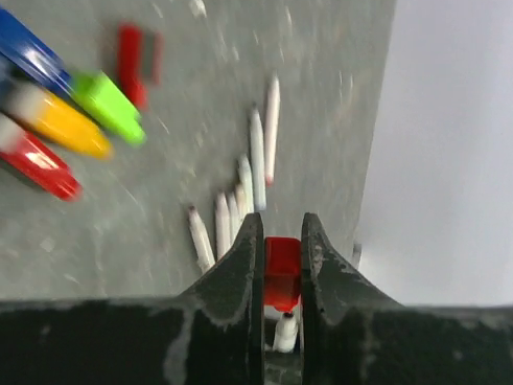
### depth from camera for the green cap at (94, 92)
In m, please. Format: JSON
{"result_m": 0.15}

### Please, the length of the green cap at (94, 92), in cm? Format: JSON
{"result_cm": 4}

